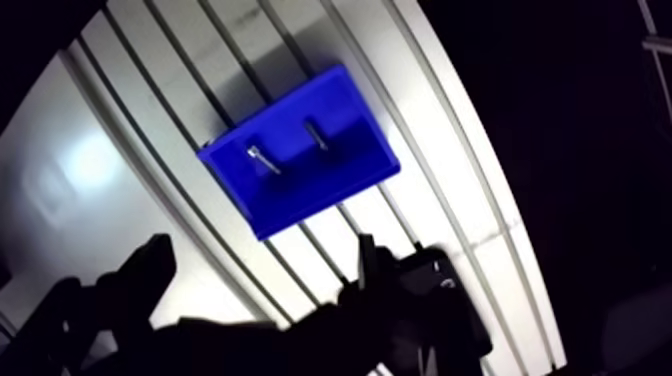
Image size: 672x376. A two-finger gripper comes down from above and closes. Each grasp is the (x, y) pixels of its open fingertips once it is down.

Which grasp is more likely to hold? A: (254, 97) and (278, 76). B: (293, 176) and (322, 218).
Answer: B

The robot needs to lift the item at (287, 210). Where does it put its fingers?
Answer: [[302, 140], [329, 127]]

